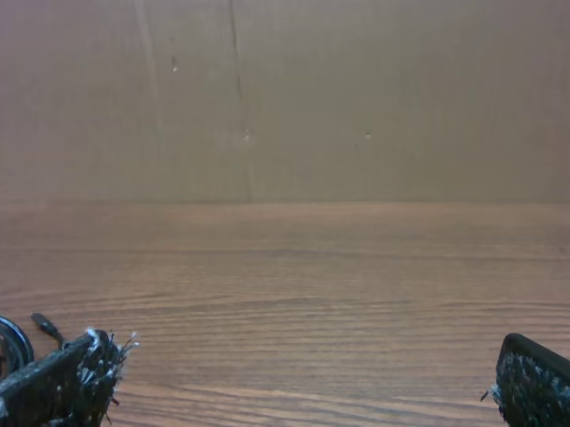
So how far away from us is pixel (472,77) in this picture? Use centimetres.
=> 52 cm.
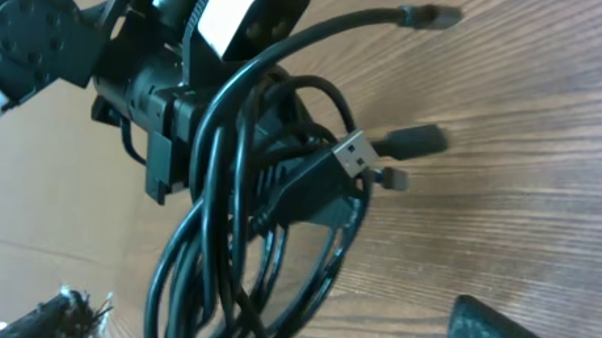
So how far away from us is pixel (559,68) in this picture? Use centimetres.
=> 31 cm.
